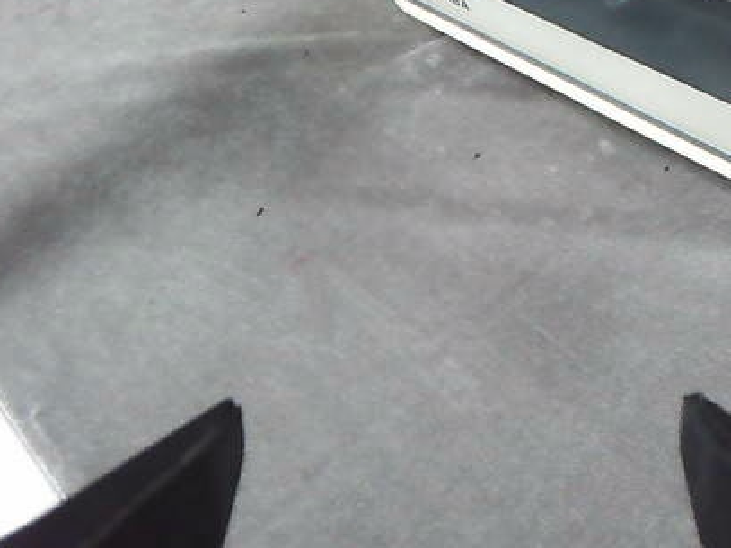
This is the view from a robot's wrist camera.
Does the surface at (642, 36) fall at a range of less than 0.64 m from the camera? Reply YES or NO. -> YES
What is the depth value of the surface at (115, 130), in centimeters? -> 51.8 cm
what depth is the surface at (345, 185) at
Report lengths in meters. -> 0.443 m
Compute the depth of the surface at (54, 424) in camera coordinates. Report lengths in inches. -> 16.3 in
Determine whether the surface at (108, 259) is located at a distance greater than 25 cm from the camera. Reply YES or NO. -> YES
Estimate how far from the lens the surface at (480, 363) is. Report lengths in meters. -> 0.366 m
